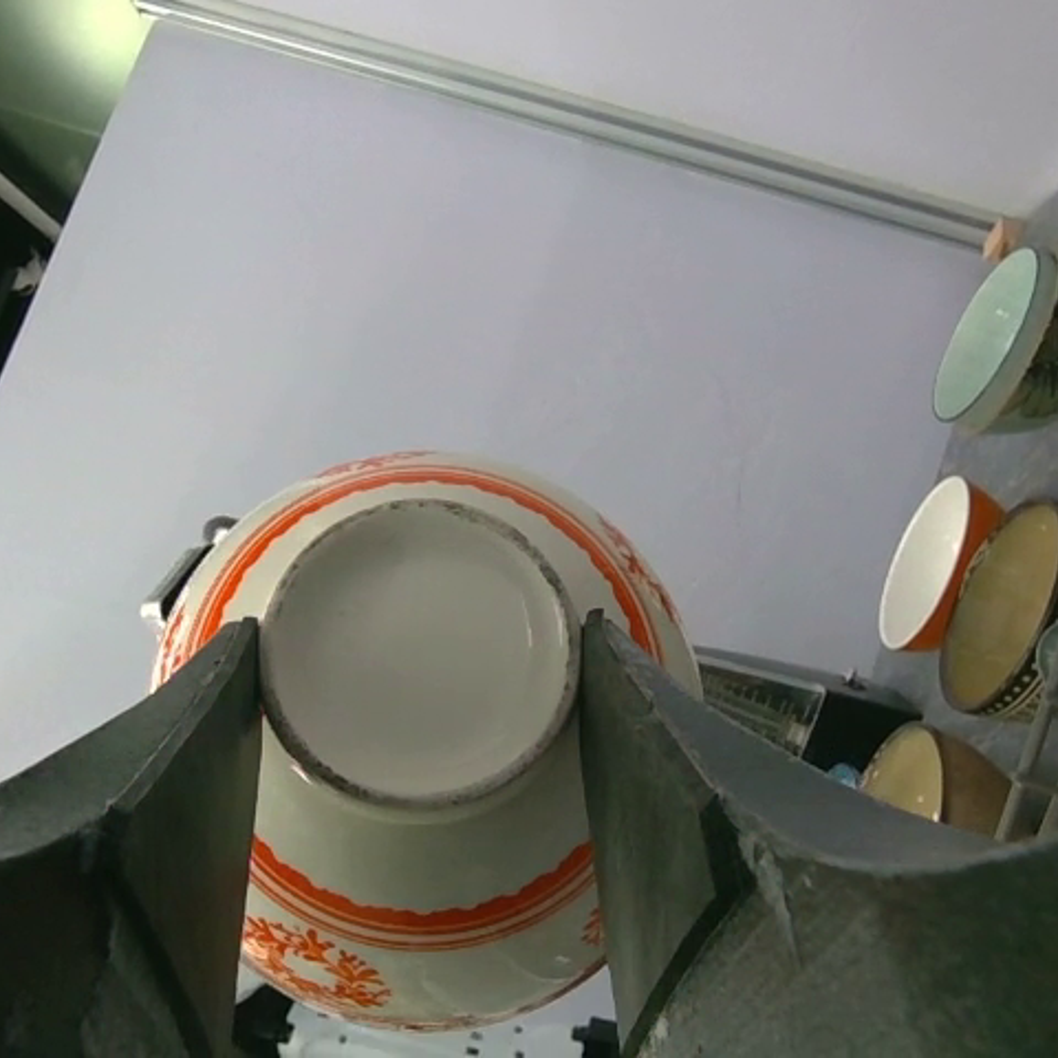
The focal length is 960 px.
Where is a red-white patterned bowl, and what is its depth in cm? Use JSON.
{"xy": [424, 567], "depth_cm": 14.5}
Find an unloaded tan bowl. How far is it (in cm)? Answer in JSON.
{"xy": [931, 776], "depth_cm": 46.1}
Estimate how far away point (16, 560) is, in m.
1.01
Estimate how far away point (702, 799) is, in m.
0.08
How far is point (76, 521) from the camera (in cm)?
100.3
